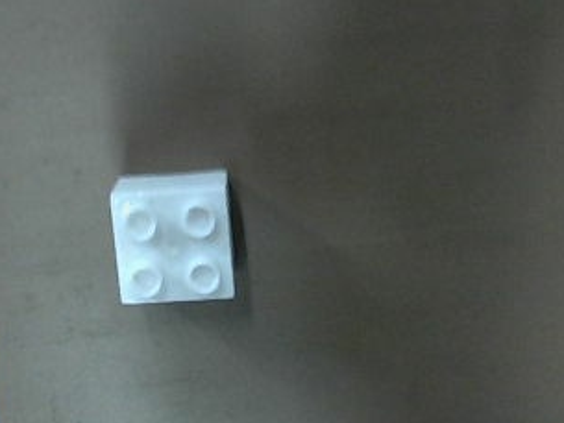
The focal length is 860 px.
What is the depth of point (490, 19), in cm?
23.6
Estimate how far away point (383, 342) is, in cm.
25.8
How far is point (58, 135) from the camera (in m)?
0.247
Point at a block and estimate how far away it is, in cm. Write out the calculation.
Pixel: (178, 239)
Edge pixels: (169, 175), (178, 302)
Span in the image = √((178 - 169)² + (302 - 175)²) = 127 px
Physical span ≈ 3.5 cm
Distance from the camera = focal length × physical span / span in the image = 860 × 3.5 / 127 = 23.7 cm
